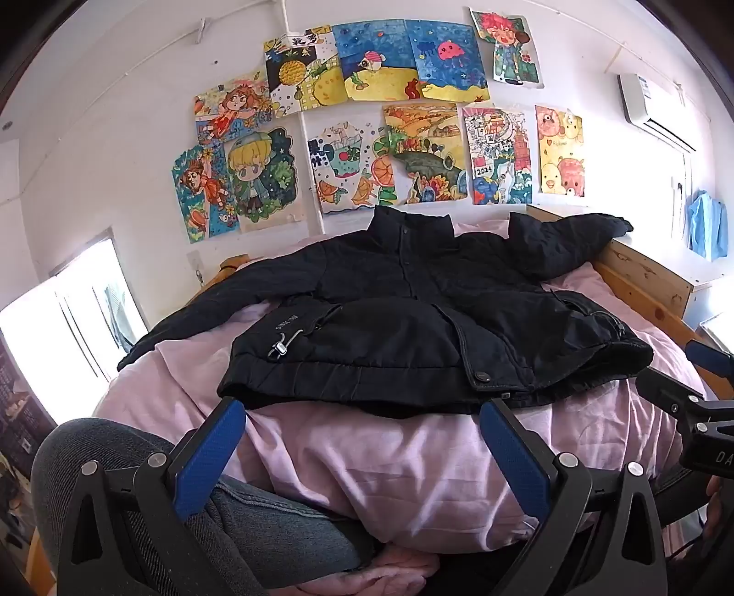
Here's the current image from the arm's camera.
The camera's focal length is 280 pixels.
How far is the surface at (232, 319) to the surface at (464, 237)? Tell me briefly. Looks like 595 millimeters.
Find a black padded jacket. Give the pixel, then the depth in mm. (404, 316), 278 millimeters
